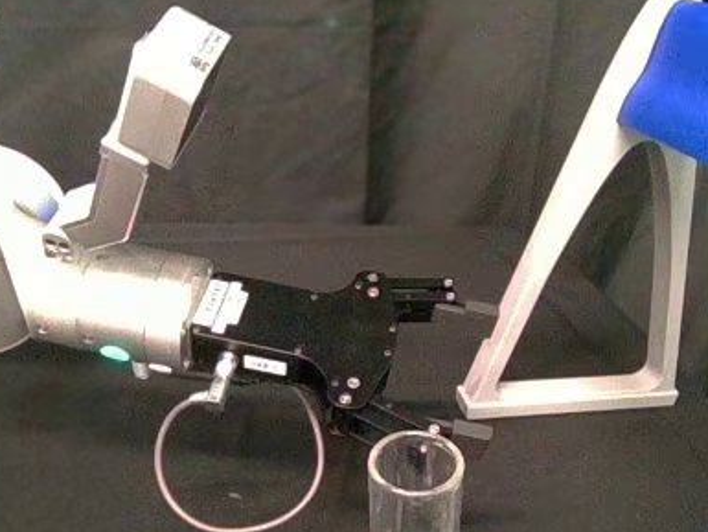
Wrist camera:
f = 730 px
(1) What is the direct line distance between point [662, 402] and point [317, 129], in cm?
Solution: Just about 42.7 cm.
(2) Guess how far point [359, 115] is from the lens. Use cm.
Solution: Its depth is about 75.7 cm.
(3) Of the two, point [317, 129] and point [148, 492], which is closest to the camera?
Solution: Point [148, 492] is closer to the camera.
(4) Which is further off, point [662, 402] or point [34, 172]?
Solution: Point [662, 402], I'd say.
(5) If I'm looking through this camera, how far away is point [249, 92], in cm?
Solution: It's about 73.7 cm away.
(6) What's the camera's distance to point [534, 409], in cm?
Solution: I'd estimate 49.9 cm.
